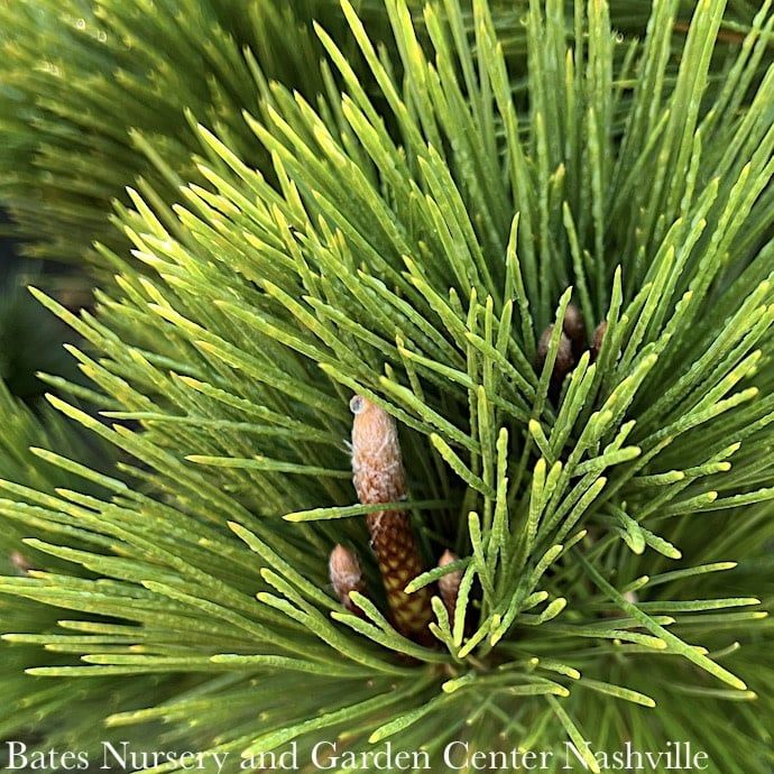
### is the camera less than 60 centimeters away from the brown pine candle at [388, 523]
Yes

### How far does the point at [627, 242] lie from the point of view of this shot? Reply in plain English.
From the look of it, the point at [627, 242] is 24.2 centimeters from the camera.

### What depth would a depth sensor at the camera report for the point at [427, 491]? Reply in plain English.
The estimated depth of the point at [427, 491] from the camera is 24.8 centimeters.

### how far is it the point at [627, 242] to the brown pine candle at [388, 523]
Reply in plain English.
The vector from the point at [627, 242] to the brown pine candle at [388, 523] has a length of 6.9 centimeters.

### Estimate the distance from the camera to the point at [192, 28]. Reply in plain English.
Seen from the camera, the point at [192, 28] lies at a depth of 27.8 centimeters.

### In this picture, how far from the camera is the point at [202, 72]? Reply in plain English.
From the viewpoint of this photo, the point at [202, 72] is 28.9 centimeters away.

### How far is the point at [192, 28] away from the point at [202, 72]? Reply in plain English.
The direct distance between the point at [192, 28] and the point at [202, 72] works out to 1.3 centimeters.

